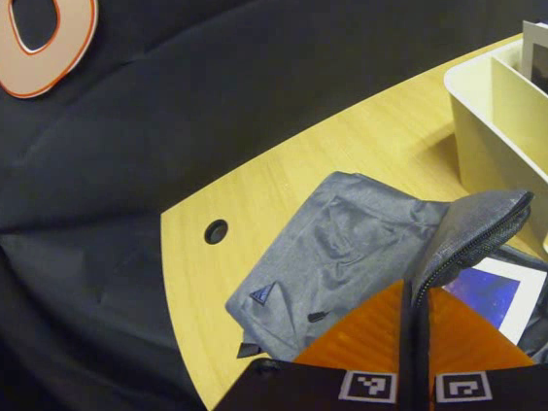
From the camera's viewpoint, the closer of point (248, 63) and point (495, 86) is point (495, 86).
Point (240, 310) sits 42.4 cm from the camera.
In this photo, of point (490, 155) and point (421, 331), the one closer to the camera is point (421, 331).
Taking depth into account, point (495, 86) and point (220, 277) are 54.8 cm apart.
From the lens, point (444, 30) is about 45.8 cm away.
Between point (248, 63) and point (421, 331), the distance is 49.7 cm.
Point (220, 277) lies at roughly 53.4 cm from the camera.
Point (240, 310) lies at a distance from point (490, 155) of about 39.8 cm.
